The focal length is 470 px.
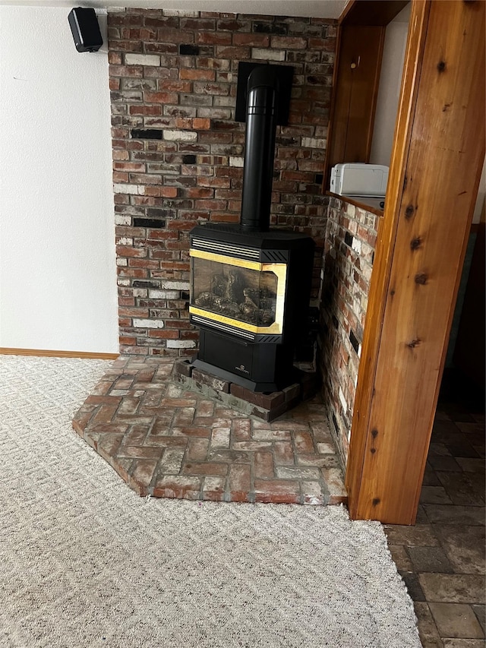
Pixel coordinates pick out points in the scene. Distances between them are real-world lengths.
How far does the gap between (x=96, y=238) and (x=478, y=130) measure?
2257 mm

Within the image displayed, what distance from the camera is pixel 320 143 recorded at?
9.11 feet

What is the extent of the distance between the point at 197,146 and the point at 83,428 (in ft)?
5.64

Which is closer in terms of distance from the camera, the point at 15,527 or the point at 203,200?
the point at 15,527

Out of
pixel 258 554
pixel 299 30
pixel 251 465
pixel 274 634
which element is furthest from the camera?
pixel 299 30

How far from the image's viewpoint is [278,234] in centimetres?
240

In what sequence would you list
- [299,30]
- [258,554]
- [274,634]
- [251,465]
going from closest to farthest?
1. [274,634]
2. [258,554]
3. [251,465]
4. [299,30]

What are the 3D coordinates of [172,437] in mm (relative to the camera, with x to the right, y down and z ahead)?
(-336, 545, 2238)

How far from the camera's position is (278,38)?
8.54 feet

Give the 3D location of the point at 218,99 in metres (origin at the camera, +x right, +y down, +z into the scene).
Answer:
(-0.14, -1.29, 2.70)

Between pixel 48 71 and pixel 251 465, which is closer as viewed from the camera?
pixel 251 465

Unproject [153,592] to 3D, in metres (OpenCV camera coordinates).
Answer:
(-0.28, 0.85, 1.48)

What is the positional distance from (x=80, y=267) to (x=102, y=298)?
0.79 feet

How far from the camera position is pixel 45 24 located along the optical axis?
2.60 meters

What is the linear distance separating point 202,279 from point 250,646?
1.72m

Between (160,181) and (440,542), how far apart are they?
2.36 meters

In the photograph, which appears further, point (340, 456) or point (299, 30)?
point (299, 30)

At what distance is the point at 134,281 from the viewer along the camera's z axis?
3.03 m

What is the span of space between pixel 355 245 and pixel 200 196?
3.69ft

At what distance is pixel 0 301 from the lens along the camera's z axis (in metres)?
3.12

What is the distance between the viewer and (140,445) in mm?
2168

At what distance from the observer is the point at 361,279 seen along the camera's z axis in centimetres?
202

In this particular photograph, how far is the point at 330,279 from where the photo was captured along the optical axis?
2.72 meters
